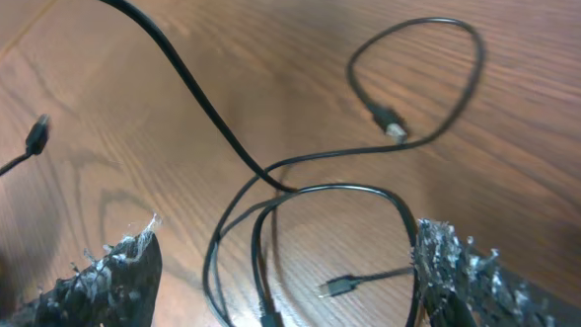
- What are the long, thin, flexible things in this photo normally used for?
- They are normally used to charge devices or carry data between them.
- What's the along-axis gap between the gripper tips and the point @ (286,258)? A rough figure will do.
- 0.12 meters
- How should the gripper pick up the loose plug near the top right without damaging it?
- Grip it gently by its solid black housing instead of pulling on the thin part behind it.
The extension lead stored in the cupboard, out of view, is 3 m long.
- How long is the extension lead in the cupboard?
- The extension lead in the cupboard is 3 m long.
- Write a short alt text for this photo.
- Black cables on a wooden surface
